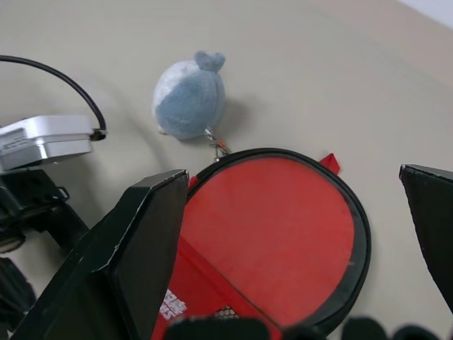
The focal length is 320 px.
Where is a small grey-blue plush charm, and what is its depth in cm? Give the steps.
Pixel: (189, 92)
Endpoints: (188, 60), (188, 138)
Apparent size = 138 - 60 = 78 px
True size: about 7.5 cm
Distance = focal length * true size / apparent size = 320 * 7.5 / 78 = 30.8 cm
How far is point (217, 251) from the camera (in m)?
0.260
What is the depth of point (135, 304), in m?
0.064
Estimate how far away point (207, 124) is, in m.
0.321
